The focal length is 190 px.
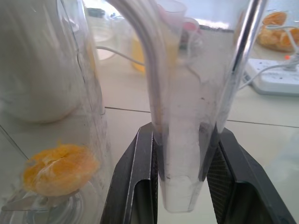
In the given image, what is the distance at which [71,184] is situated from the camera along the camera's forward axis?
0.113 m

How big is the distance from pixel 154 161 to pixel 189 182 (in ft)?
0.085

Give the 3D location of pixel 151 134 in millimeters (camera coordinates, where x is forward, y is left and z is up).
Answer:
(73, -1, -9)

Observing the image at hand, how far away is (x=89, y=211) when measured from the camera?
0.454ft

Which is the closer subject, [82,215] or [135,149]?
[135,149]

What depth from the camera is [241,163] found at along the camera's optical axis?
6.2 cm

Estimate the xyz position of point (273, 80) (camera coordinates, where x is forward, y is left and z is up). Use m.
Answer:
(0.324, -0.224, 0.057)

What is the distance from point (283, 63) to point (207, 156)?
1.361 feet

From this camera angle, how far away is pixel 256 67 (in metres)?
0.342

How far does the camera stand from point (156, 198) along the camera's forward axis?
0.222ft

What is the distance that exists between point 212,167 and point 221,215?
0.017 metres

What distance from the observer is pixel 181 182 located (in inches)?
3.23

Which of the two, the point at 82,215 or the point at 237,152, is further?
the point at 82,215

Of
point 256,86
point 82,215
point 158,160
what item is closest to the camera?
point 158,160

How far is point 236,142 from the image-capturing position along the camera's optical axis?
0.068 meters

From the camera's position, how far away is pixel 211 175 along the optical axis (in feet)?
0.236

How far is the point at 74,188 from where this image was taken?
0.116 metres

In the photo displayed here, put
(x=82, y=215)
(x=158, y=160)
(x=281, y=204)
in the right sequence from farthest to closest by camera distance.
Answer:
(x=82, y=215), (x=158, y=160), (x=281, y=204)

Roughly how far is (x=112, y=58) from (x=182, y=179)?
0.316 meters

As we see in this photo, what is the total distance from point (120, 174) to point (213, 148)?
0.036 meters

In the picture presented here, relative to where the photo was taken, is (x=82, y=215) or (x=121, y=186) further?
(x=82, y=215)

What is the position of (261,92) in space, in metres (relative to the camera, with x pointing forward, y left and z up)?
(0.331, -0.205, 0.037)

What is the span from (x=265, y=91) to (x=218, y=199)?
1.078ft
